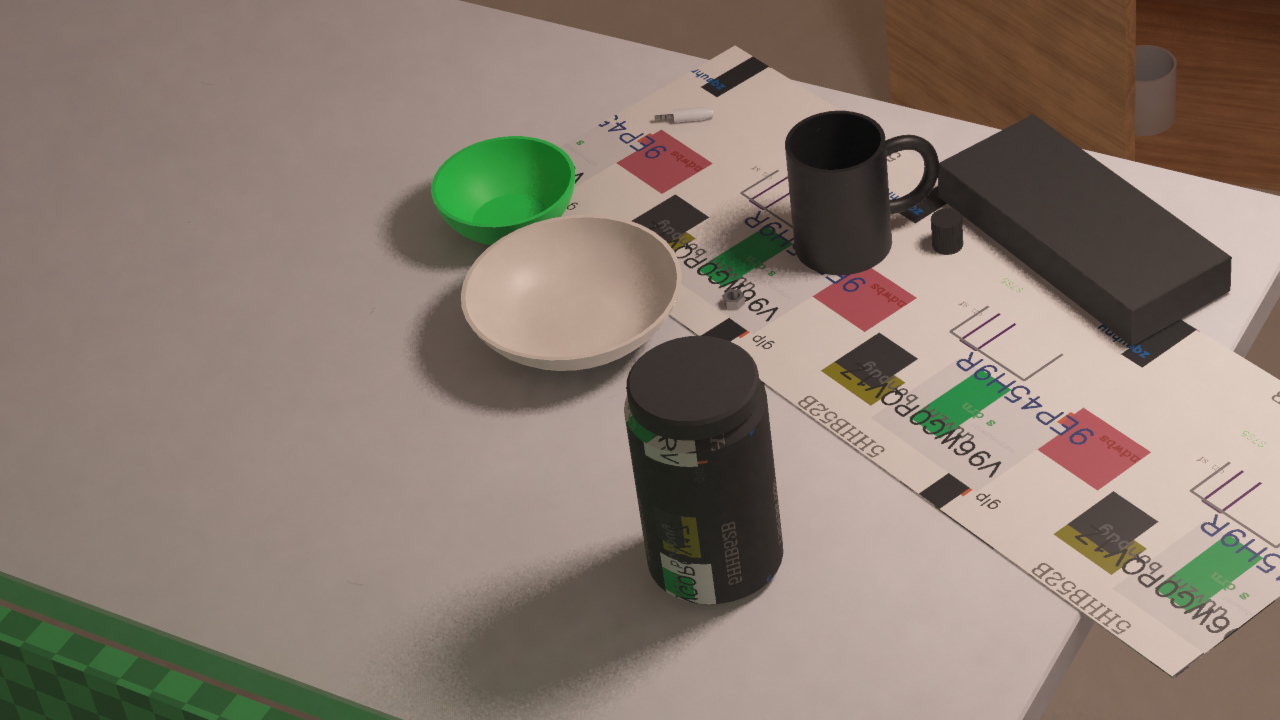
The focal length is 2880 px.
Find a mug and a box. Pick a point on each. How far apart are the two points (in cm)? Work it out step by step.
Mug: pixel (847, 190), depth ≈ 185.9 cm
Box: pixel (1084, 229), depth ≈ 186.7 cm
Difference in the image plane ≈ 15.6 cm
Depth difference = 186.7 - 185.9 = 0.8 cm
Distance = √(difference in the image plane² + depth difference²) = √(15.6² + 0.8²) = 15.6 cm
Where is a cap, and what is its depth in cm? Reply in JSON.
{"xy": [947, 231], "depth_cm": 189.6}
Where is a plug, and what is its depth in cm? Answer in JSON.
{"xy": [687, 114], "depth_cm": 204.2}
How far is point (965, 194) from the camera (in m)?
1.92
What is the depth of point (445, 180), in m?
1.98
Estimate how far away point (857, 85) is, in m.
3.42
